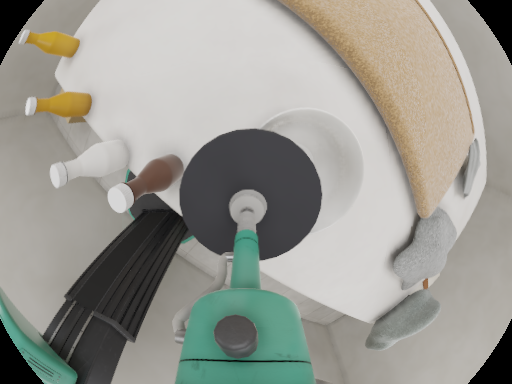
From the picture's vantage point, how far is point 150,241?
0.578 metres

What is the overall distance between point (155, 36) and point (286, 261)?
57.2 centimetres

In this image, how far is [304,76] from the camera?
0.807 feet

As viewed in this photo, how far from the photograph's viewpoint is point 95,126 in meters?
0.249

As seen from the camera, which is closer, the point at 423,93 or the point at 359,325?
the point at 423,93

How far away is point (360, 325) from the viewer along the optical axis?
1454 mm

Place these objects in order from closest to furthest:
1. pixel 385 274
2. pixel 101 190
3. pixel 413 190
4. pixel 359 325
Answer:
pixel 413 190, pixel 385 274, pixel 101 190, pixel 359 325

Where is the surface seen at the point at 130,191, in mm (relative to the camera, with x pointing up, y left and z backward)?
(1, 139, -155)

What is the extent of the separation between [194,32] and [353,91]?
0.320m

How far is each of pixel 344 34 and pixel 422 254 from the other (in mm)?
646

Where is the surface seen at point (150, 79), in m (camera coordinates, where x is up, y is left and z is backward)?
(0.211, 0.198, -0.232)

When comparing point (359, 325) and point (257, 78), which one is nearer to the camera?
point (257, 78)

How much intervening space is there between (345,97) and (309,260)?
0.367 m

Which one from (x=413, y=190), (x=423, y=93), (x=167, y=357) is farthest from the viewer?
(x=167, y=357)

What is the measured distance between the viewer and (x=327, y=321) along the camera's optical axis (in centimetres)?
178.6

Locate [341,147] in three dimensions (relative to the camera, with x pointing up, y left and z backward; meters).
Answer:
(0.070, -0.134, -0.241)

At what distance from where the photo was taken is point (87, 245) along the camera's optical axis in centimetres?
65.0

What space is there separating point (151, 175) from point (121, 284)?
43.4 cm

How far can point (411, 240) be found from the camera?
0.396m

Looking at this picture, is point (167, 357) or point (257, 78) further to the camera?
point (167, 357)

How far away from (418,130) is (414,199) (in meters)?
0.200

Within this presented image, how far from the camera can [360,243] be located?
376 millimetres

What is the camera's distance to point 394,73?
188 mm
